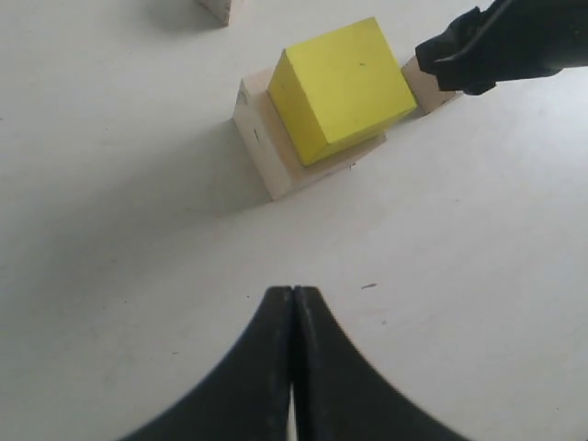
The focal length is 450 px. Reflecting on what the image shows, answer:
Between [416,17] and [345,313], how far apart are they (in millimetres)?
286

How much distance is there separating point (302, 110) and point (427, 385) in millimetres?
261

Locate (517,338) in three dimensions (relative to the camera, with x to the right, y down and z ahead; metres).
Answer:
(0.199, 0.123, 0.404)

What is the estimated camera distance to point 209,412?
6.4cm

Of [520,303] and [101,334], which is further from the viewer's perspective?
[520,303]

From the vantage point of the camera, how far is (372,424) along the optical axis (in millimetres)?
62

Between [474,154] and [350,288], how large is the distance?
175 mm

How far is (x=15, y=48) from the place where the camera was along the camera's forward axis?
0.356 meters

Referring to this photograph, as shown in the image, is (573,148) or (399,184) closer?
(399,184)

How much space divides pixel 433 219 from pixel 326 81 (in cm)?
20.4

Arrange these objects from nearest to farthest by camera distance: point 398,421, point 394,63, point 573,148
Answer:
point 398,421, point 394,63, point 573,148

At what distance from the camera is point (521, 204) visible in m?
0.427

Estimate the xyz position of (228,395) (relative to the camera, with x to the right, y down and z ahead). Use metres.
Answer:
(-0.010, 0.030, 0.069)

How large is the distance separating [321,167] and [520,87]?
0.862ft

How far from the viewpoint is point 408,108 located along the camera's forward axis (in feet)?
0.860

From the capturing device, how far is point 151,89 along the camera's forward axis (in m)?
0.373

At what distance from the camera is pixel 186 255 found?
0.357 m

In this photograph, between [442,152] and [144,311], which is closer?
[144,311]

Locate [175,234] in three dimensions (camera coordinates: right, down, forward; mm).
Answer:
(-92, 27, 357)

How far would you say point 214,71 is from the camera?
0.386 metres

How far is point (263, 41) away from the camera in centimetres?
40.0

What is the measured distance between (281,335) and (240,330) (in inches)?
11.01

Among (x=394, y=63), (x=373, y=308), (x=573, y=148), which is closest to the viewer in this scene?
(x=394, y=63)
